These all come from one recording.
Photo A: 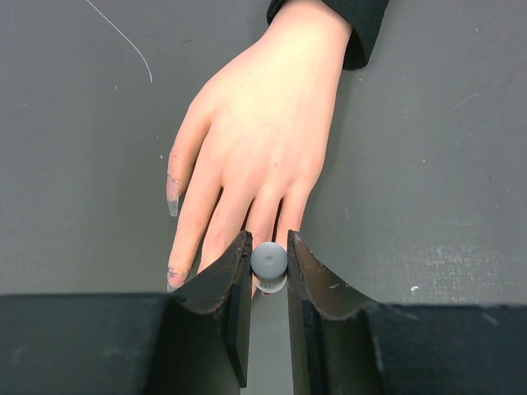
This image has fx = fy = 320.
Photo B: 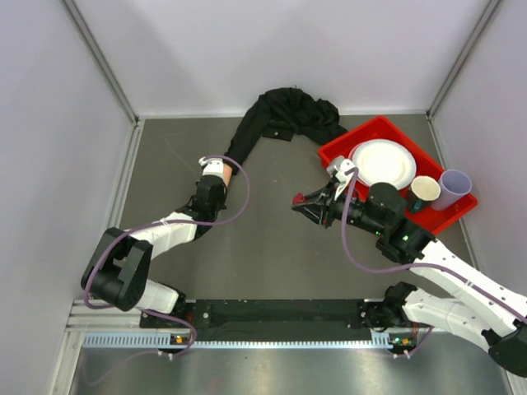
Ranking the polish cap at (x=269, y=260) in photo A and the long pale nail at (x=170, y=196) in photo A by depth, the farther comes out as the long pale nail.
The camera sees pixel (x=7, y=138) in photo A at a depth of 24 cm.
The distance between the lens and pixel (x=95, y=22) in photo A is 24 cm.
